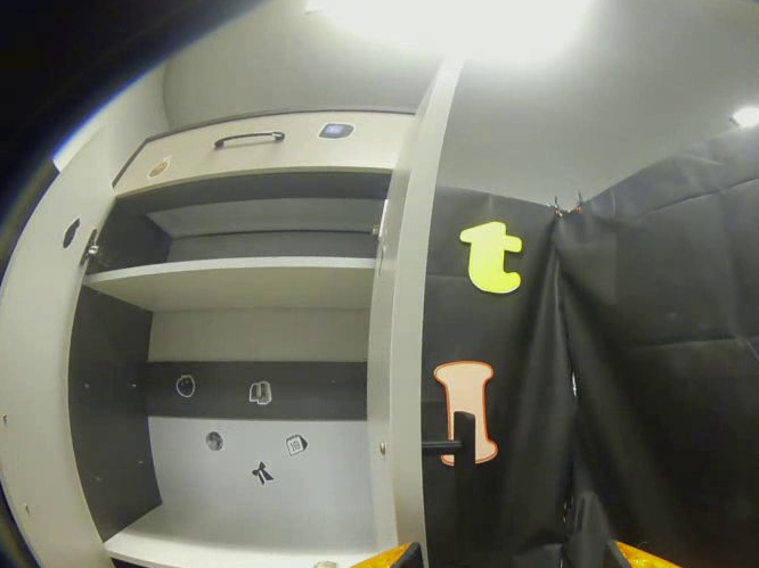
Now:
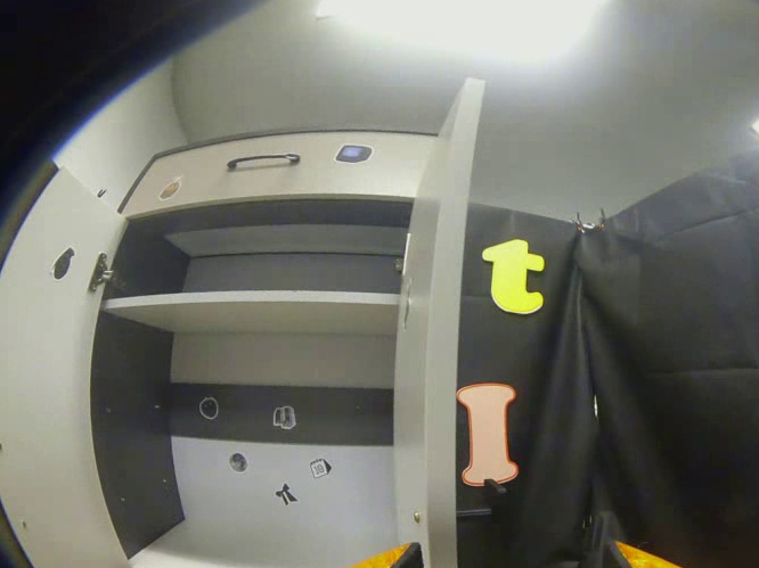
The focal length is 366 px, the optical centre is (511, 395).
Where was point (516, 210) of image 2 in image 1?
[494, 193]
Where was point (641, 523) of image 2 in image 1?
[622, 501]
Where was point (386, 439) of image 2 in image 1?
[361, 413]
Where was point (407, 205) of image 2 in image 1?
[385, 177]
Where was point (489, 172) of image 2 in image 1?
[468, 159]
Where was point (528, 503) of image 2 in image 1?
[508, 484]
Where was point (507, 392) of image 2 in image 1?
[485, 370]
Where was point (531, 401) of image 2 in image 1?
[509, 379]
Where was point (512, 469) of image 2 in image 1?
[491, 448]
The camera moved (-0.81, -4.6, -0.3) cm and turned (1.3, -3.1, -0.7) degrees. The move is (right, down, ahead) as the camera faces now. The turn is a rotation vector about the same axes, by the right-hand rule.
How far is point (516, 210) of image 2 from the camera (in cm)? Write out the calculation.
In image 1: (494, 193)
Lens distortion: too large to triangulate
Estimated depth ≈ 113.0 cm
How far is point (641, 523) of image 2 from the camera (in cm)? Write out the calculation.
In image 1: (622, 501)
Lens distortion: too large to triangulate
Estimated depth ≈ 89.5 cm
